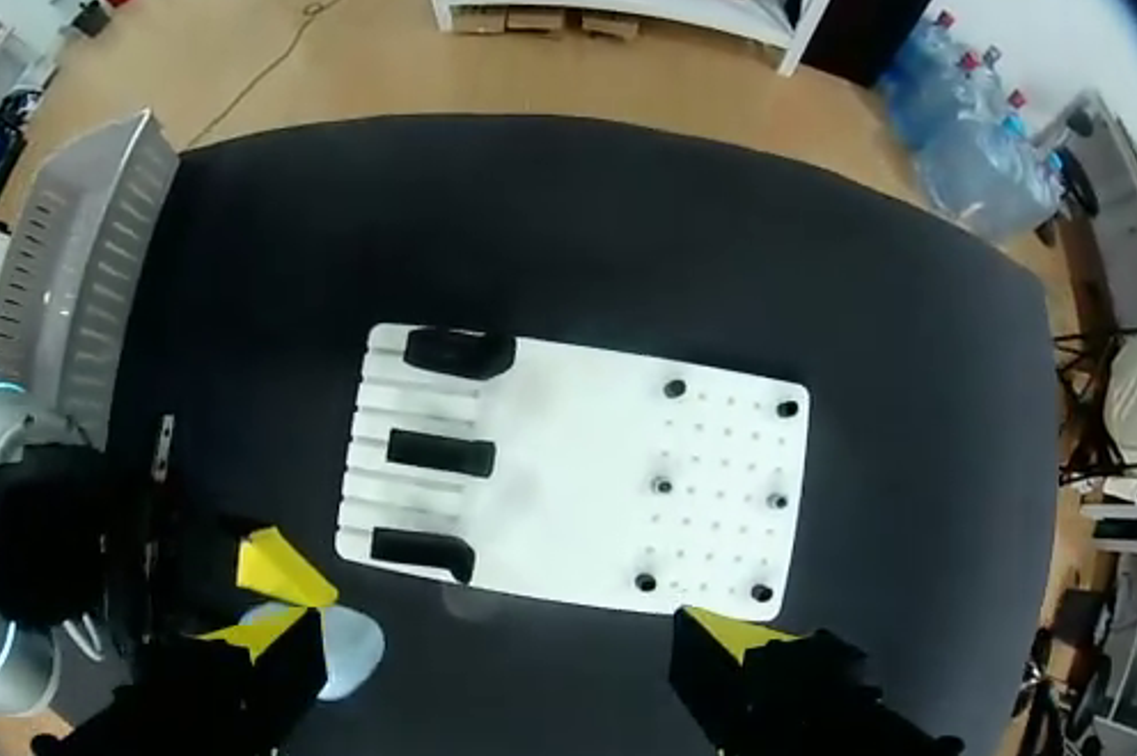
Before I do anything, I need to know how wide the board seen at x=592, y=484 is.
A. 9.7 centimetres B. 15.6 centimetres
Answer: B
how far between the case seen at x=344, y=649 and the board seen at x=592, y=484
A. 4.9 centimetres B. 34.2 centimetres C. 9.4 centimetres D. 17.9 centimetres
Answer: D
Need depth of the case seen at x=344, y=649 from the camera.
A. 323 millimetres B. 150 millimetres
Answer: B
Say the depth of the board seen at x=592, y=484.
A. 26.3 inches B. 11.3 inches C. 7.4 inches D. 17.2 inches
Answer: B
